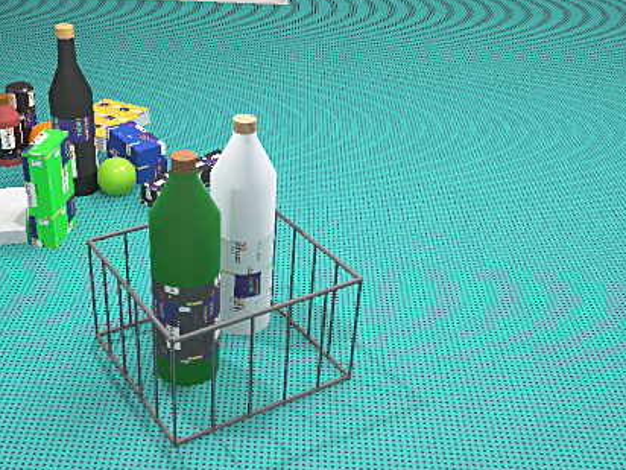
What's the camera depth reading for the bottle at (5,133)?
~1569 millimeters
how far away is the box at (137,149) from the camera in this shot
~1542 millimeters
Point (579,154) farther than point (11,120) by?
~244 millimeters
How far away from the viewer does point (330,381) sit?
~1114 millimeters
distance from camera to point (172,230)?
~976 millimeters
Estimate, in the real 3D scene, the distance from point (11,120) to the box at (137,149).
~254 millimeters
